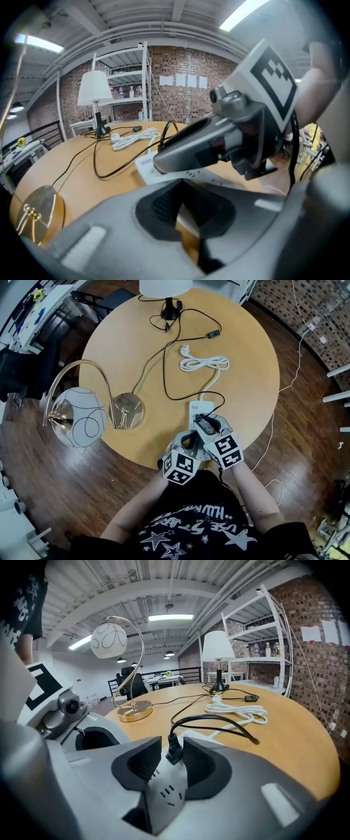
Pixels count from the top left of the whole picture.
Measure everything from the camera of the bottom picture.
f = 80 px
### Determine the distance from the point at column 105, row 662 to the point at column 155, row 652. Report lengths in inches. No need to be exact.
Between the point at column 105, row 662 and the point at column 155, row 652, the distance is 115 in.

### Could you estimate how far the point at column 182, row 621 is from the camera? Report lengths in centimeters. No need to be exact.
In camera coordinates, the point at column 182, row 621 has a depth of 216 cm.

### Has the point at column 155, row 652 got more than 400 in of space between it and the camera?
no

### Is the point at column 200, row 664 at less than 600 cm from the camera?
yes

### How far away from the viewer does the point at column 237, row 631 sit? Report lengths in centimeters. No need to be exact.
The point at column 237, row 631 has a depth from the camera of 123 cm.

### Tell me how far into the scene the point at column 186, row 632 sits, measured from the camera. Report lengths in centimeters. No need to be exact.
The point at column 186, row 632 appears at a camera distance of 295 cm.

